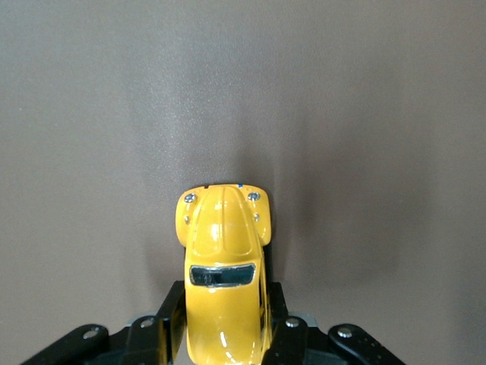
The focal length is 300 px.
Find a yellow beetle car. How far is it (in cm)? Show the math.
Location: (223, 227)
Edge pixels: (185, 274), (265, 274)
Span in the image = 265 - 185 = 80 px
Real span ≈ 3.7 cm
Depth = focal length · real span / span in the image = 300 · 3.7 / 80 = 13.9 cm
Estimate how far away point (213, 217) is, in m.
0.137
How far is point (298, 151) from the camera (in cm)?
15.0
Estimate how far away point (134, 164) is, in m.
0.153
